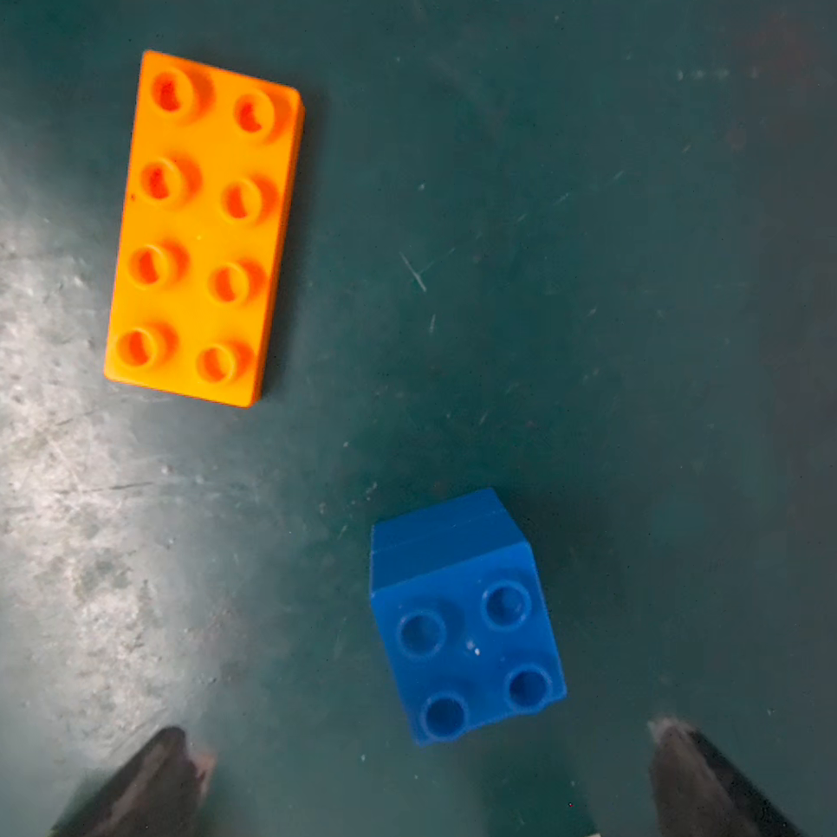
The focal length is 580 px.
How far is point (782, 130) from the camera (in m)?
0.148
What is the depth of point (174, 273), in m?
0.125
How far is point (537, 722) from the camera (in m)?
0.163
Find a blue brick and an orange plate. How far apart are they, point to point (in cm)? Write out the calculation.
Blue brick: pixel (459, 605), depth: about 11.2 cm
Orange plate: pixel (217, 125), depth: about 12.3 cm
Difference in the image plane: about 10.5 cm
Depth difference = 12.3 - 11.2 = 1.1 cm
Total distance = sqrt(difference in the image plane^2 + depth difference^2) = sqrt(10.5^2 + 1.1^2) = 10.6 cm
